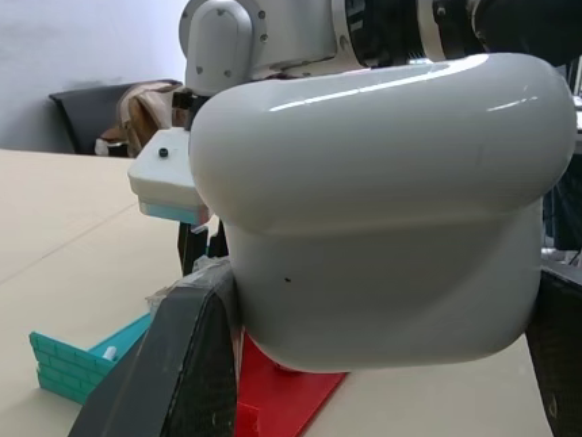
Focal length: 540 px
(1) If I'm looking through this camera, how far away is the spot at pixel (313, 332)? A rough figure will do.
Solution: About 4 inches.
(2) What's the distance from my viewpoint to the spot at pixel (301, 387)? A rough figure will do.
Solution: Maybe 12 inches.
(3) Tell me the distance between the spot at pixel (565, 299) and the spot at pixel (192, 236). A rough figure will do.
Solution: 11 inches or so.
(4) how far away is the spot at pixel (192, 236) from the camera in this shot
A rough figure will do.
Solution: The spot at pixel (192, 236) sits about 13 inches away.
(5) How far apart are the spot at pixel (348, 106) and the spot at pixel (48, 403) in real space, point to point? A rough figure will do.
Solution: Estimated: 12 inches.
(6) checking depth order, the spot at pixel (348, 106) or the spot at pixel (48, 403) nearer the camera?
Solution: The spot at pixel (348, 106) is closer.
(7) Work out how far the spot at pixel (234, 227) is from the camera's viewpoint. A rough figure will do.
Solution: Close to 3 inches.
(8) Could you estimate how far the spot at pixel (565, 299) is from the camera? A rough figure will do.
Solution: Depth: 3 inches.
